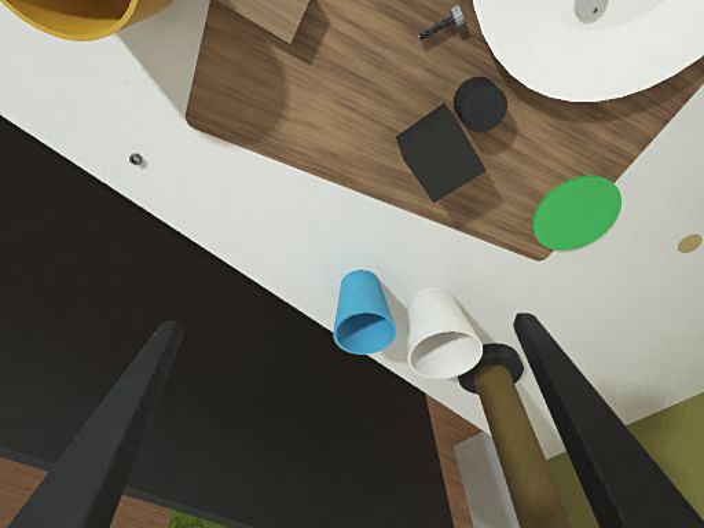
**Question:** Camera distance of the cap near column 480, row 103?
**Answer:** 346mm

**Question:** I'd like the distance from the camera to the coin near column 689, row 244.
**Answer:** 483mm

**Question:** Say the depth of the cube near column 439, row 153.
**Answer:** 348mm

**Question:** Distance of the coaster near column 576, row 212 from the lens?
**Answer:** 446mm

